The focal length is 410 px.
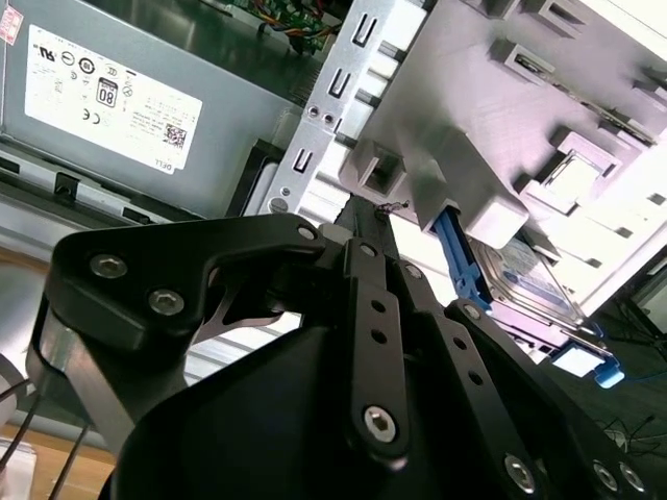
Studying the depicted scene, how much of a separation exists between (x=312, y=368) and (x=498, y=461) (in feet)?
0.114

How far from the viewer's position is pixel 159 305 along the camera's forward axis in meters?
0.072

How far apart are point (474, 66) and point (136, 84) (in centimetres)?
24.8

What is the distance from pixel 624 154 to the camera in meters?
0.348

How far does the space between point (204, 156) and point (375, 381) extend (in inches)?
6.49

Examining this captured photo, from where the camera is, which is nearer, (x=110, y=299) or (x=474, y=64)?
(x=110, y=299)

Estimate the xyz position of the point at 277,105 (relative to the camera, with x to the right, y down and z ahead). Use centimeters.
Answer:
(-2.5, -6.6, 19.0)

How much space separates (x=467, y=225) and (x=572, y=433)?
0.164 m

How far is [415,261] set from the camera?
0.424 metres

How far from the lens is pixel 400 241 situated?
16.17 inches

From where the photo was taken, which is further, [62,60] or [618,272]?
[618,272]

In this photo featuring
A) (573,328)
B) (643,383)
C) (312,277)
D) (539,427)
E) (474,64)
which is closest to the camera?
(539,427)

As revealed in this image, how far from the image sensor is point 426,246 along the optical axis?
0.413 metres

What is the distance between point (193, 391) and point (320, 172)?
0.324m

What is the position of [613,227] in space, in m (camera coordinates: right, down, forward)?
(0.271, -0.019, 0.394)

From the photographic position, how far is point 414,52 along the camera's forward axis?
31.5 cm

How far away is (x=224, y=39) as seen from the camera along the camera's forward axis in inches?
11.32

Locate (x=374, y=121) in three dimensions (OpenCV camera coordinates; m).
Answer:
(0.036, -0.105, 0.344)

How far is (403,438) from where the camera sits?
6.4cm

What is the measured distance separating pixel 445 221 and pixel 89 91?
0.844 feet

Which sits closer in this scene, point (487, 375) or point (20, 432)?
point (487, 375)

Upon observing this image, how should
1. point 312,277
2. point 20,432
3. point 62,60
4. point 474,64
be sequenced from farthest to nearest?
point 20,432
point 474,64
point 62,60
point 312,277

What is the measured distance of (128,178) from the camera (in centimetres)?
21.1
